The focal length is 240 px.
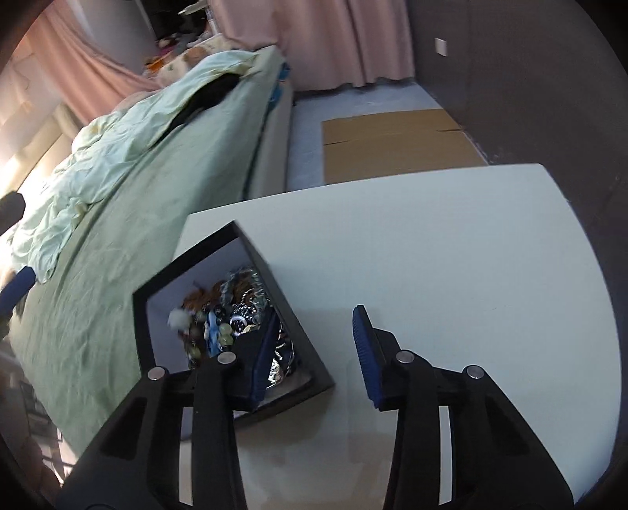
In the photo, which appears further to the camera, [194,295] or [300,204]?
[300,204]

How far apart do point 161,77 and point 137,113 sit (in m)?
0.771

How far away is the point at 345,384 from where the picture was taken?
0.141m

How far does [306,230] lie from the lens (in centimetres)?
21.6

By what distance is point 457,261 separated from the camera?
16.3cm

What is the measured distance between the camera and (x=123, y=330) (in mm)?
208

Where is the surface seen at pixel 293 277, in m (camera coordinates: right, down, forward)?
(-0.018, 0.021, 0.193)

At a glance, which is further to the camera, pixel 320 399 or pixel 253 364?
pixel 320 399

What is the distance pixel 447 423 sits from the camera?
4.24 inches

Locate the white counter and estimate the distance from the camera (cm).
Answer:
(451, 275), 16.0 cm

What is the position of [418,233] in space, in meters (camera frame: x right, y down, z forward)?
(0.085, -0.015, 0.185)

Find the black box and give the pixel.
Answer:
(239, 314)

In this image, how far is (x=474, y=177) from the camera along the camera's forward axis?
0.198 m

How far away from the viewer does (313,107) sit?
1303 millimetres

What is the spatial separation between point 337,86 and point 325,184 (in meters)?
0.918

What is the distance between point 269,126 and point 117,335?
753mm

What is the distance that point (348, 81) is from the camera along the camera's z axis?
4.118 feet

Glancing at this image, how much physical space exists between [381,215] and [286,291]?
10.3 centimetres

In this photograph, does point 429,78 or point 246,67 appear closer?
point 246,67
